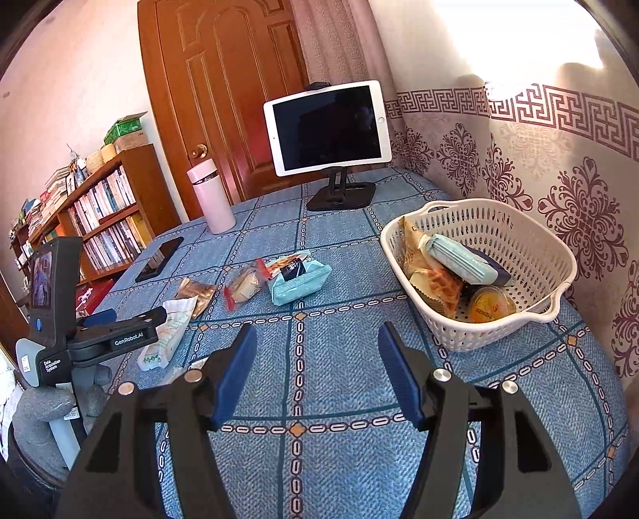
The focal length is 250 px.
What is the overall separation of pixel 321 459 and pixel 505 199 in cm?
34.5

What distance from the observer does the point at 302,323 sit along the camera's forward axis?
25.3cm

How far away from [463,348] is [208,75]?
1.279m

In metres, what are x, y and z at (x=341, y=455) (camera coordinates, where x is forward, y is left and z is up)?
(0.134, -0.016, -0.137)

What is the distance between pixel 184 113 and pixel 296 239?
1018 millimetres

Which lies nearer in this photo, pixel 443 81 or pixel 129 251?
pixel 443 81

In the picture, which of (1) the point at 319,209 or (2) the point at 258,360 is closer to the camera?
(2) the point at 258,360

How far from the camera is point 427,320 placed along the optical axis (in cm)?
16.3

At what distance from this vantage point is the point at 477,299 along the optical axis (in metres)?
0.182

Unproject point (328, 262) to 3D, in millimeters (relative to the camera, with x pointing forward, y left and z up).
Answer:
(335, -15, 1)

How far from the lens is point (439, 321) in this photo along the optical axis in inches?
5.22

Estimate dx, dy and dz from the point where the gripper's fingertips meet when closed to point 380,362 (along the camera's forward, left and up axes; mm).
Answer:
(63, -52, -48)

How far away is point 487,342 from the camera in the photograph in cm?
14.5

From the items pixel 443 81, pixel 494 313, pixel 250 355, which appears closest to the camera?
pixel 250 355

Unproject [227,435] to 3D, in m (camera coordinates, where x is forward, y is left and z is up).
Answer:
(0.159, 0.077, -0.145)

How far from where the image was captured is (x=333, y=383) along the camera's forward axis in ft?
0.620

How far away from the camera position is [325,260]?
0.344m

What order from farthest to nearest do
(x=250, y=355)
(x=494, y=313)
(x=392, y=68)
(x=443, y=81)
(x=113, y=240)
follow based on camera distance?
(x=113, y=240), (x=392, y=68), (x=443, y=81), (x=494, y=313), (x=250, y=355)

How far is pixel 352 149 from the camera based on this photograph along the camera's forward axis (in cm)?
43.2

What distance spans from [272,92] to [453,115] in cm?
82.2

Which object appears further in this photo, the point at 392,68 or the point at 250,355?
the point at 392,68

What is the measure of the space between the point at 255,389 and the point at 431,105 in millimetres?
547

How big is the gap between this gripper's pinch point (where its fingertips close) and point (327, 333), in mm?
112

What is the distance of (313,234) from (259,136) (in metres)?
0.803

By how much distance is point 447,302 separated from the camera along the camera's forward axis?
0.189 m

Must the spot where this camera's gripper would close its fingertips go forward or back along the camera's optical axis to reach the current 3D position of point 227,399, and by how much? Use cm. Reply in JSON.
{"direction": "back", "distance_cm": 5.8}

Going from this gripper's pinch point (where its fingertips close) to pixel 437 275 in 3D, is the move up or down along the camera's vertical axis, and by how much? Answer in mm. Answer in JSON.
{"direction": "up", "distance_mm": 28}
